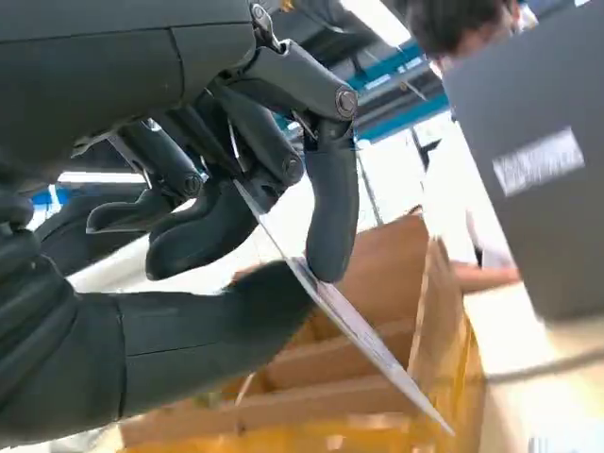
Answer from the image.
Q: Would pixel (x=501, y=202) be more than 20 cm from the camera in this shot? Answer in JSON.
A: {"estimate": true}
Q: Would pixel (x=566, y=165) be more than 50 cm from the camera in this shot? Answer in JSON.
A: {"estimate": false}
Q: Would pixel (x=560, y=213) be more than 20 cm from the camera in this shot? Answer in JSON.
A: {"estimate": true}
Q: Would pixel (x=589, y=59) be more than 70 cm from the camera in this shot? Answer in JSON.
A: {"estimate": false}
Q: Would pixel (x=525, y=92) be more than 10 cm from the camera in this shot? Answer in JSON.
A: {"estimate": true}
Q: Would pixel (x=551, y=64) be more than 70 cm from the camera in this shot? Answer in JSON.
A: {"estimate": false}
